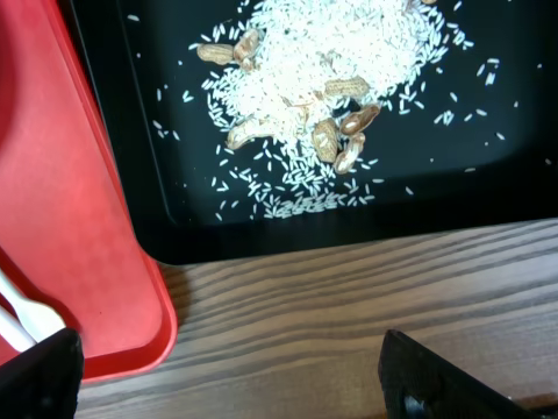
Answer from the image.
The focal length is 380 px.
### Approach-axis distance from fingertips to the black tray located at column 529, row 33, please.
Looks like 156 mm.

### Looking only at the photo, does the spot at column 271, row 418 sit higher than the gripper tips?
No.

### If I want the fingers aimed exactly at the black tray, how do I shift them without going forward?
163 mm to the right and 74 mm up should do it.

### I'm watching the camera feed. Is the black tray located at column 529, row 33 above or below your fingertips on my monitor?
In the photo, the black tray located at column 529, row 33 is above the fingertips.

